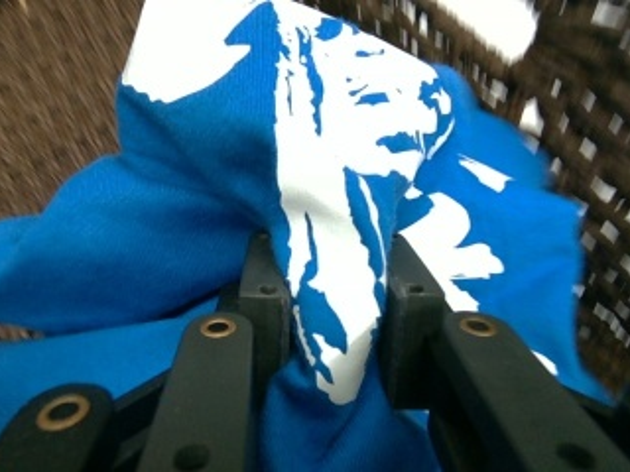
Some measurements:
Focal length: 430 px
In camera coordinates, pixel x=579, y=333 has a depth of 0.180 m.
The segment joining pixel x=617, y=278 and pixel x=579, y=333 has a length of 0.029 m.
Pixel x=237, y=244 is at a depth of 0.107 m.
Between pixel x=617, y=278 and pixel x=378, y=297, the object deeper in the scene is pixel x=617, y=278.
